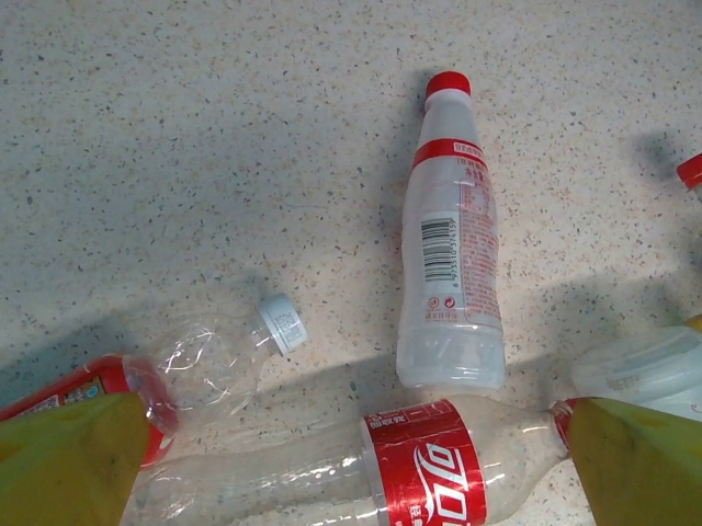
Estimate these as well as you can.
Input: Which way, right or left in the image, would the white red-capped bottle at (450,342) be shoved if the white cap at (276,309) were pushed straight into it?
Output: right
Input: A crop window is centered on the white cap at (276,309). To re-center it on the white red-capped bottle at (450,342), which way should it slide, right or left?
Output: right
